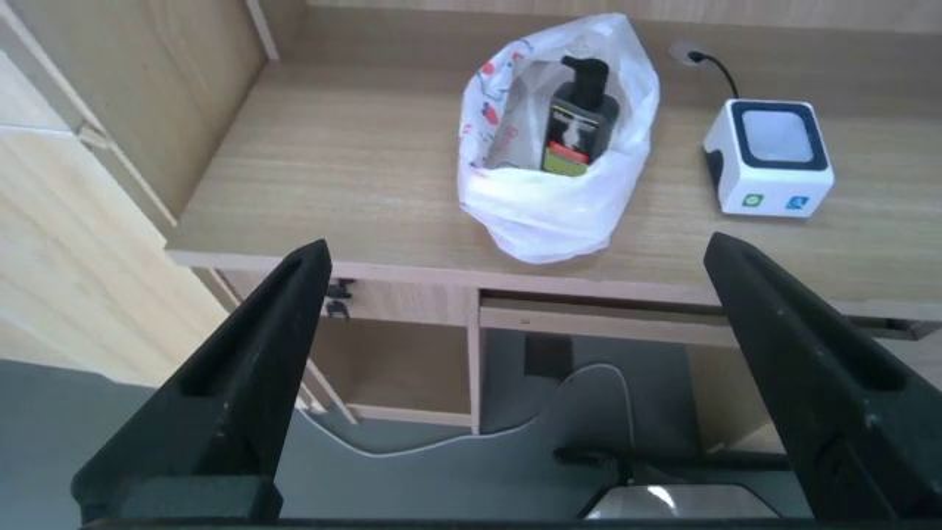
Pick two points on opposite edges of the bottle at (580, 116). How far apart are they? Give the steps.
True span ≈ 6.4 cm
Opposite edges: (549, 112), (614, 122)
Span in pixels = √((614 − 549)² + (122 − 112)²) = 66 px
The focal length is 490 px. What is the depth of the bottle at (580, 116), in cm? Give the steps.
Distance = focal length × true span / span in pixels = 490 × 6.4 / 66 = 47.5 cm
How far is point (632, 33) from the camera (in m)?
0.591
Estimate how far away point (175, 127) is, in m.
0.527
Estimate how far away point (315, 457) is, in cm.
105.9
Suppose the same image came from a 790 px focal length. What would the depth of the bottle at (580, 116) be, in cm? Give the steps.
Distance = focal length × true span / span in pixels = 790 × 6.4 / 66 = 76.6 cm
